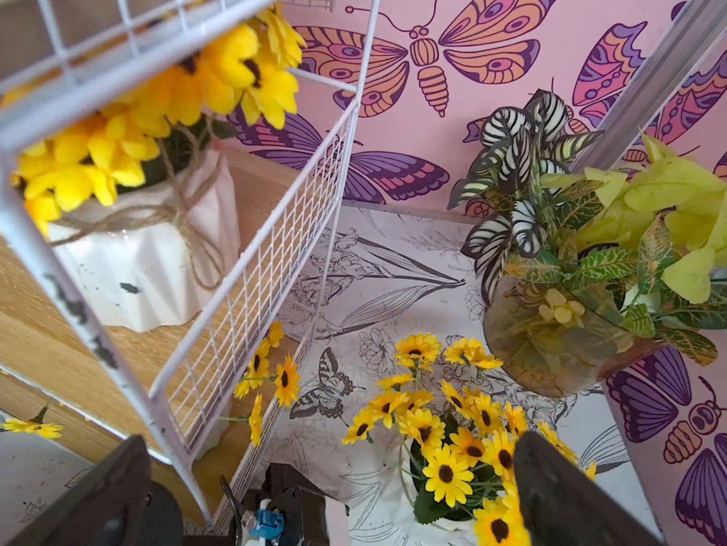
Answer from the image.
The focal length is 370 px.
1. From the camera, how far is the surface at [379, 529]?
381 millimeters.
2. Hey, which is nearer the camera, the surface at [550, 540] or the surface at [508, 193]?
The surface at [550, 540].
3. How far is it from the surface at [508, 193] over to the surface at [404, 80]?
251 millimeters.
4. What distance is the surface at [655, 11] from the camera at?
453 millimeters.
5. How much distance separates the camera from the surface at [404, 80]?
509 millimeters.
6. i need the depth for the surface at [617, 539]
72 millimeters.
